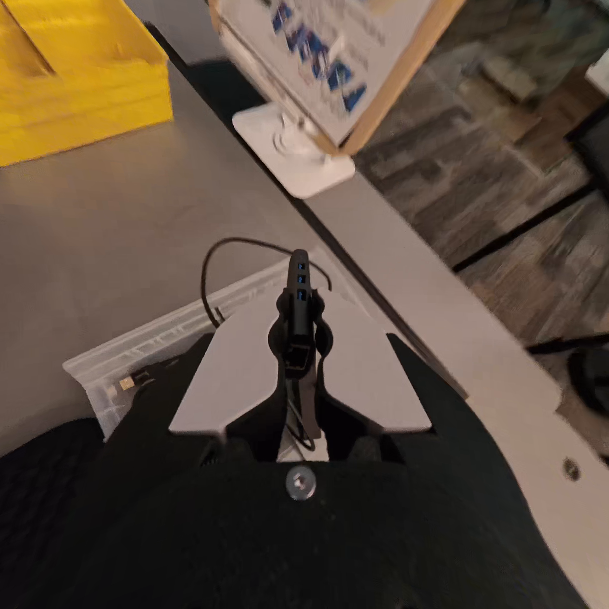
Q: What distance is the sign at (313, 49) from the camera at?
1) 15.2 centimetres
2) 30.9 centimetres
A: 2
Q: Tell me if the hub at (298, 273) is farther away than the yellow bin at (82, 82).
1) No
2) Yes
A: 1
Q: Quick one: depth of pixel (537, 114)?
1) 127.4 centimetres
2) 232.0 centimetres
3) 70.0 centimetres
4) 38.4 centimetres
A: 2
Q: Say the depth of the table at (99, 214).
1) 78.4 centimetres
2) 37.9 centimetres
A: 2
